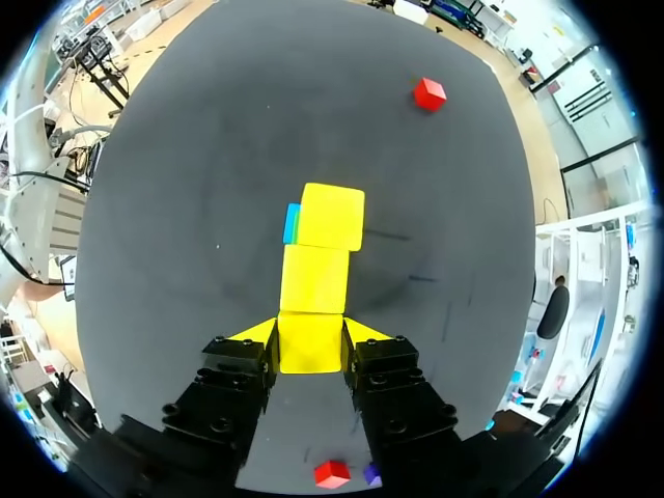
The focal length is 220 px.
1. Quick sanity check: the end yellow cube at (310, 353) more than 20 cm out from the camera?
no
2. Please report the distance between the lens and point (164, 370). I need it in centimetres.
15.7 cm
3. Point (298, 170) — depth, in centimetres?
19.1 cm
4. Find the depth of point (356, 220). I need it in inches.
4.1 in
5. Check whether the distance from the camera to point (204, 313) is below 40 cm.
yes
